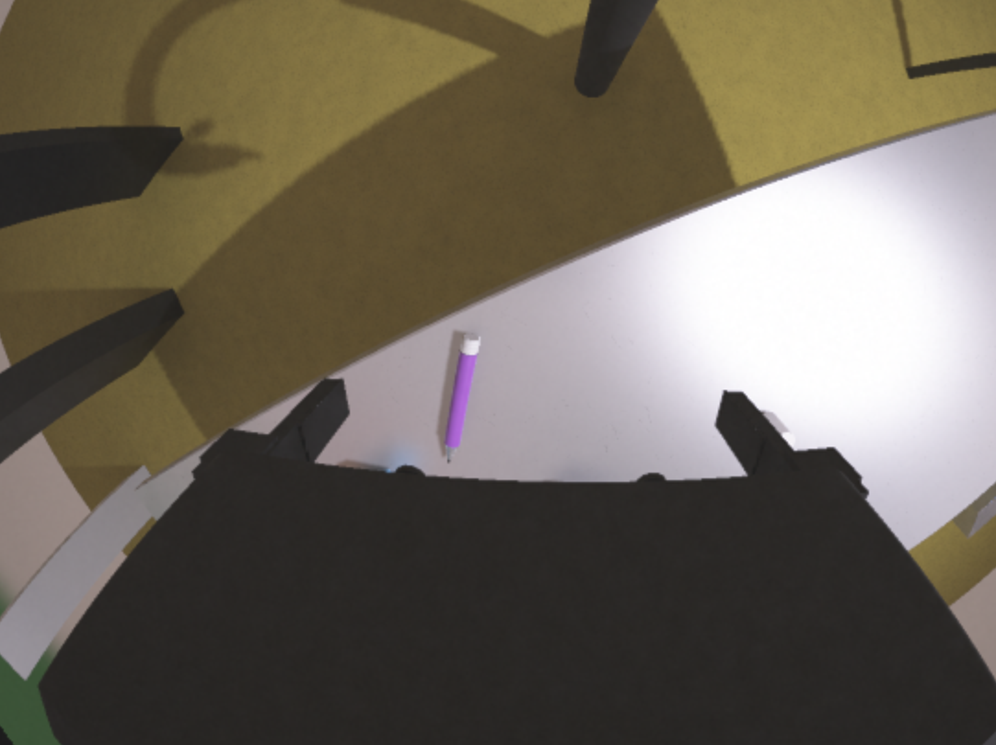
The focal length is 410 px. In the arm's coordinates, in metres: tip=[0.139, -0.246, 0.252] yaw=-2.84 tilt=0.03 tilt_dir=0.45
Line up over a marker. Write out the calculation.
Marker: at (461, 392)
Going straight down, the gripper lands at: (544, 271)
Offset right in the picture ~ -0.058 m
Offset up in the picture ~ -0.089 m
Picture right, in the arm's axes = (cos(yaw), sin(yaw)) = (cos(-2.84), sin(-2.84)) = (-0.955, -0.297)
Picture up, in the arm's axes = (-sin(yaw), cos(yaw)) = (0.297, -0.955)
Move = offset right * picture right + offset up * picture up = -0.058 * (-0.955, -0.297) + (-0.089) * (0.297, -0.955) = (0.029, 0.102) m
Target = tip + move = (0.139, -0.246) + (0.029, 0.102) = (0.168, -0.144) m
Distance to move = sqrt(0.029**2 + 0.102**2) = 0.106 m
Lined up already (within 0.02 m)? 0.106 >= 0.02, so no
